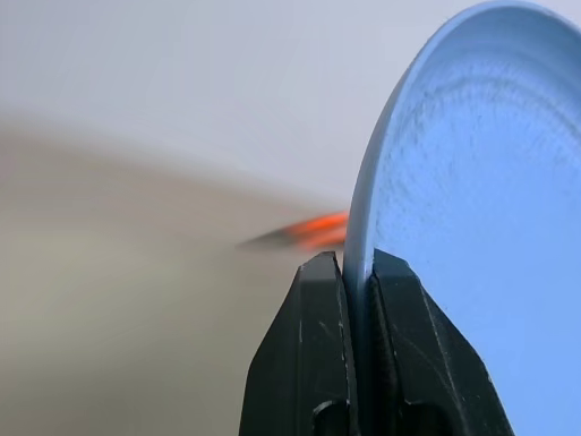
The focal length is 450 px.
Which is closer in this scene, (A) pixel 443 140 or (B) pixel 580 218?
(A) pixel 443 140

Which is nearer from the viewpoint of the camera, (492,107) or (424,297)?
(424,297)

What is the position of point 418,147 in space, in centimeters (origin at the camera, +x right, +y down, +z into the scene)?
(3.7, -2.0, 12.8)

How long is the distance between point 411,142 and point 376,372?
2.97 inches

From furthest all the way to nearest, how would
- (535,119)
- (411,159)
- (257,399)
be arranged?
(535,119) > (411,159) > (257,399)

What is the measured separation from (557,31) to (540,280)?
0.090m

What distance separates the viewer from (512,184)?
15.1cm

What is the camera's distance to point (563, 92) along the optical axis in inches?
6.72

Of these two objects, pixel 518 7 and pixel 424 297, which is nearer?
pixel 424 297

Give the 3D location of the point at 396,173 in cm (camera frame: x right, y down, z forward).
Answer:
(2.9, -1.2, 12.2)

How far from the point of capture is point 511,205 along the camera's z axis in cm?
14.9

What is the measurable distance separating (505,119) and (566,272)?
64 mm

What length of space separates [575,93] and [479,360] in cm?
15.5

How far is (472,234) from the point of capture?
0.136m

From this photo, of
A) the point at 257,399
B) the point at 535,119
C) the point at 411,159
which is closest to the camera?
the point at 257,399

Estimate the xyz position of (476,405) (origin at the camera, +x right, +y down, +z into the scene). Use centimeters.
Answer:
(2.6, 2.6, 6.0)

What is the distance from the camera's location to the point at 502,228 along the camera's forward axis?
144mm

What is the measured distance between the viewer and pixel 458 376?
63 mm

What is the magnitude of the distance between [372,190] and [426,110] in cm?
5.6

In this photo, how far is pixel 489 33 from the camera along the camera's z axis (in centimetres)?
14.3

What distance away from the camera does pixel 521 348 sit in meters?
0.140

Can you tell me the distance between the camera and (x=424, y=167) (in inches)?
5.06

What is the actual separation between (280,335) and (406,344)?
0.76 inches
